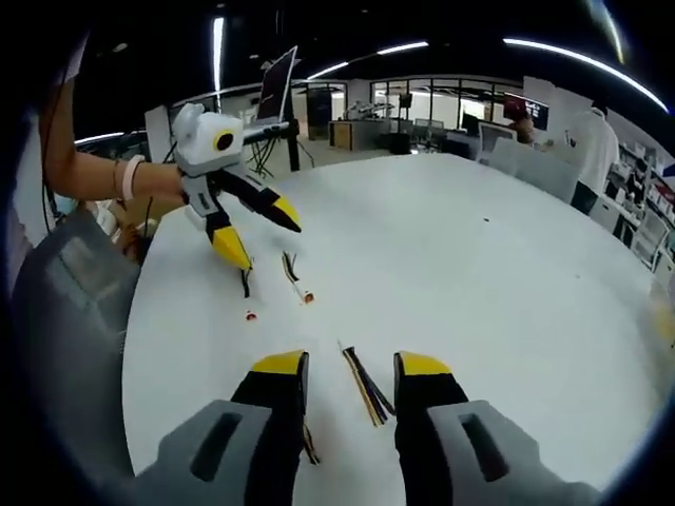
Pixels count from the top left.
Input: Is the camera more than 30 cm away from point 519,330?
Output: no
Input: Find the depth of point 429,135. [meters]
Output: 4.409 m
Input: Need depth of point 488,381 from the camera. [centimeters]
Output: 13.4 cm
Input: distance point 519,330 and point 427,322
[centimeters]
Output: 10.7 cm
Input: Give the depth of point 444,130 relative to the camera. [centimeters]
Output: 424.2 cm
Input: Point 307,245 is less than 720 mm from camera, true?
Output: yes
